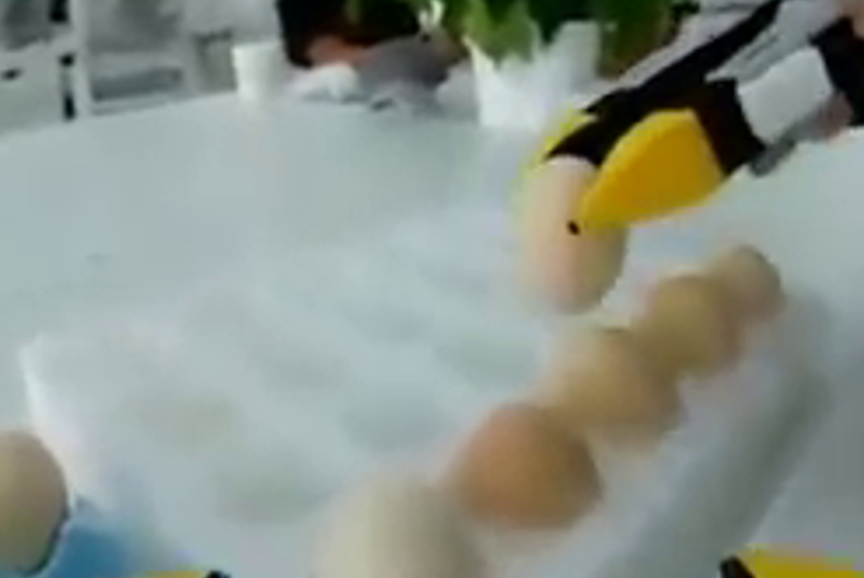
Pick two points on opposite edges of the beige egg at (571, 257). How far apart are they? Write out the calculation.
Real size ≈ 5.1 cm
Opposite edges: (571, 159), (571, 313)
Size in the image = 313 - 159 = 154 px
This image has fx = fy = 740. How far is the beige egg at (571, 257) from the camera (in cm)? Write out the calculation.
Distance = focal length × real size / size in the image = 740 × 5.1 / 154 = 24.5 cm
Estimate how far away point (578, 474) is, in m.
0.196
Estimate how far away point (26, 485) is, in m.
0.174
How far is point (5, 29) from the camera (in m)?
2.833
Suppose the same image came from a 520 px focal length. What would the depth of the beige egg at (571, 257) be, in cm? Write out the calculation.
Distance = focal length × real size / size in the image = 520 × 5.1 / 154 = 17.2 cm
